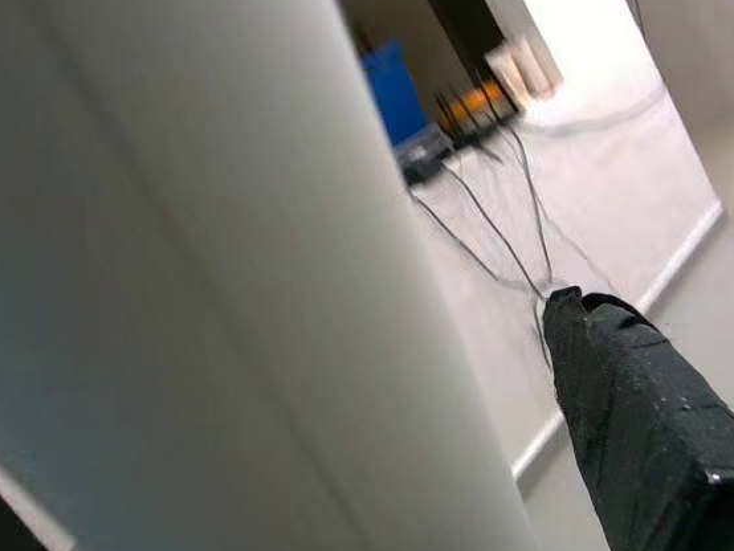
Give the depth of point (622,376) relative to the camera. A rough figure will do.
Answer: 7 centimeters.
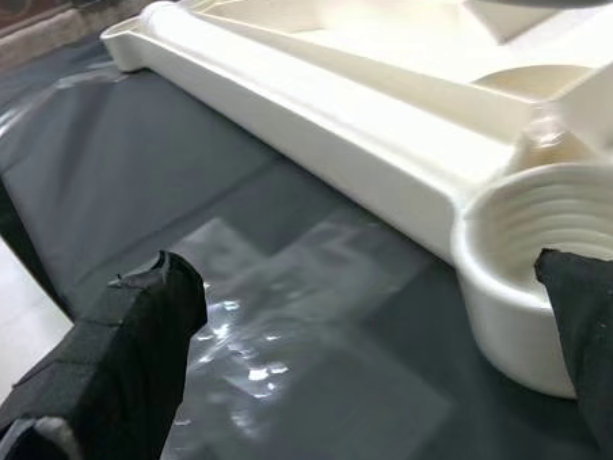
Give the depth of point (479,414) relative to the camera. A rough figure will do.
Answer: 13 centimeters.
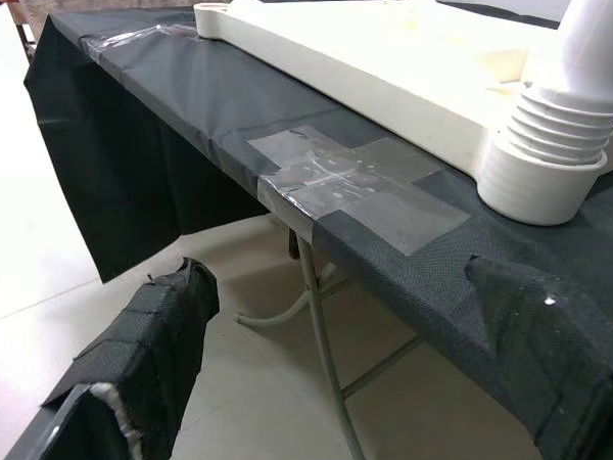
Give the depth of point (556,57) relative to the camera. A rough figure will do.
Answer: 19 centimeters.
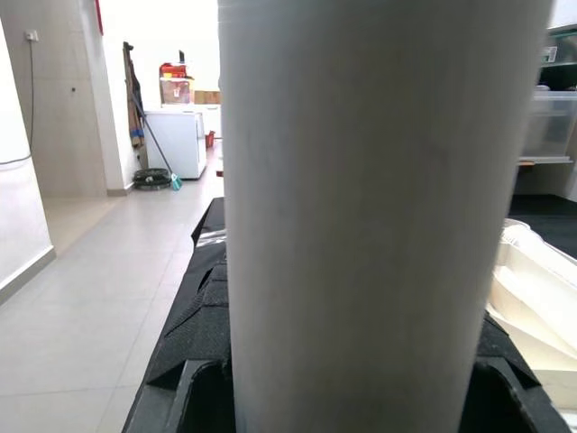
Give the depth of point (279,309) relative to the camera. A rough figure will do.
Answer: 5 centimeters.
